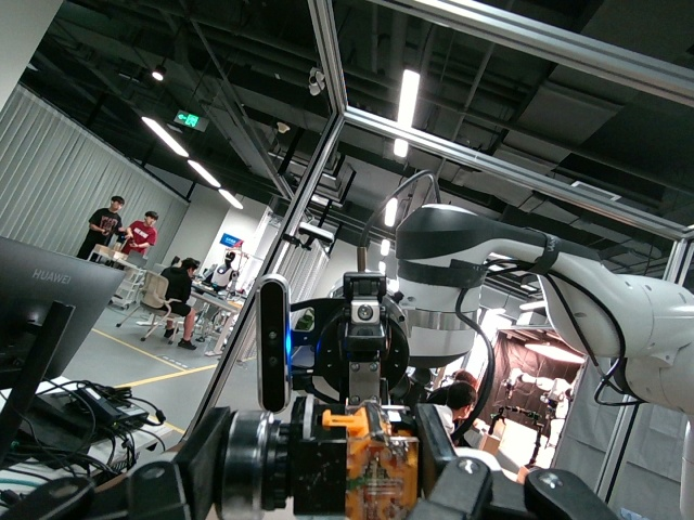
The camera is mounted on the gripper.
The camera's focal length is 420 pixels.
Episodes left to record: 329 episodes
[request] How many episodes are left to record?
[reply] 329 episodes
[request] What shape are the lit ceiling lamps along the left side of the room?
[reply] They are long, thin straight bars.
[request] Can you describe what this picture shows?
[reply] A tilted view of a robotics lab with a white robot arm and gripper hardware up close, a metal frame around it, a monitor on the left, and several people in the background.
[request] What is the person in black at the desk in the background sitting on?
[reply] A chair
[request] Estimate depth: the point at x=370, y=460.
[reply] 0.136 metres
